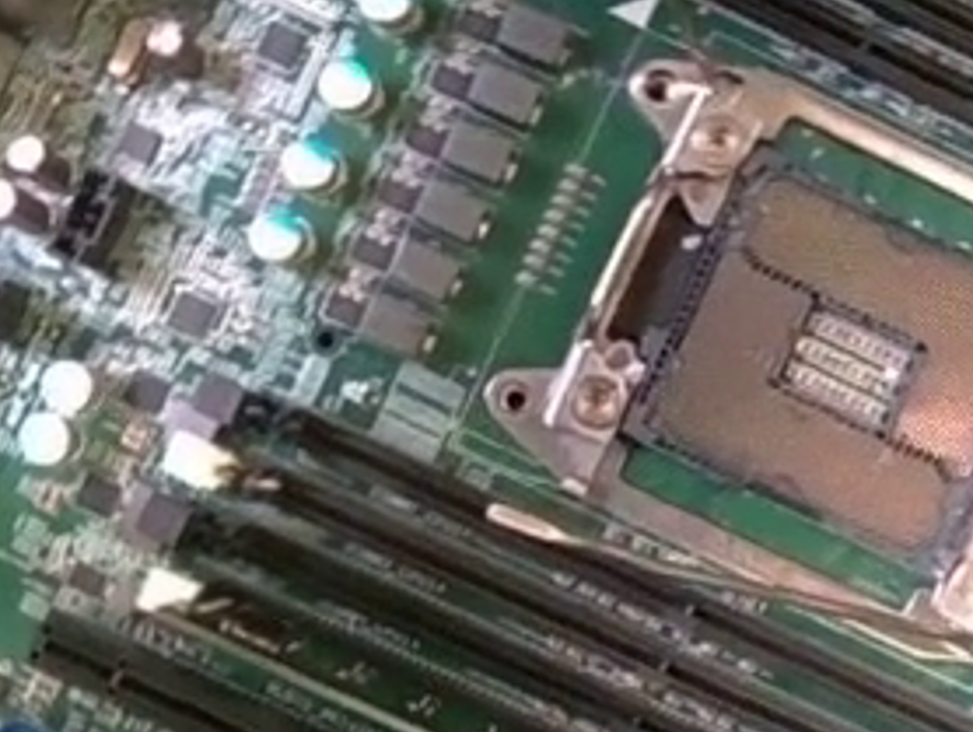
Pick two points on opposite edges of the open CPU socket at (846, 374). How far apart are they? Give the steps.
Real size: about 7.4 cm
Endpoints: (753, 573), (947, 161)
Size in pixels = sqrt((947 - 753)^2 + (573 - 161)^2) = 455 px
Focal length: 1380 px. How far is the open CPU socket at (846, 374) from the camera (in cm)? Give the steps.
Distance = focal length * real size / size in pixels = 1380 * 7.4 / 455 = 22.4 cm
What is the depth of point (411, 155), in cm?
22.3
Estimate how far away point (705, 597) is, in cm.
22.4
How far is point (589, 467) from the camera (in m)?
0.225
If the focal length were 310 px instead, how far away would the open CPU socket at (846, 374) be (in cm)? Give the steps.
Distance = focal length * real size / size in pixels = 310 * 7.4 / 455 = 5.0 cm
